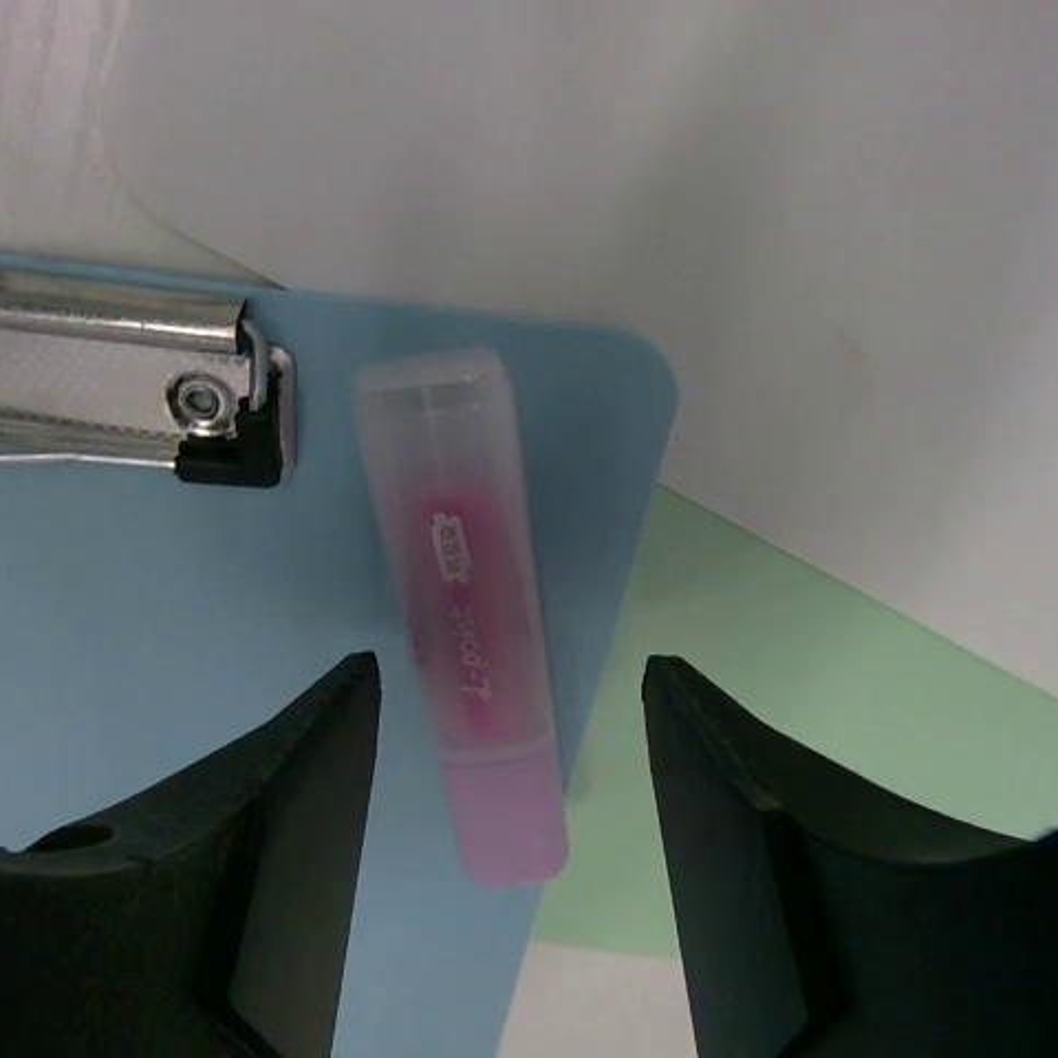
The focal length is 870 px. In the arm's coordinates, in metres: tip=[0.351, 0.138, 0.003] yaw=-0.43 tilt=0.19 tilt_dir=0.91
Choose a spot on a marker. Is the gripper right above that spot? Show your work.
Marker: at (466, 662)
Going straight down, the gripper lands at: (508, 671)
Error right in the picture ≈ -0.007 m
Error up in the picture ≈ 0.003 m
Picture right, in the arm's axes = (cos(yaw), sin(yaw)) = (cos(-0.43), sin(-0.43)) = (0.909, -0.417)
Picture up, in the arm's axes = (-sin(yaw), cos(yaw)) = (0.417, 0.909)
Move = error right × picture right + error up × picture up = -0.007 × (0.909, -0.417) + 0.003 × (0.417, 0.909) = (-0.005, 0.006) m
Goal = tip + move = (0.351, 0.138) + (-0.005, 0.006) = (0.346, 0.144) m
Length of the move = √((-0.005)² + 0.006²) = 0.008 m
Lined up (within 0.02 m)? 0.008 < 0.02, so yes
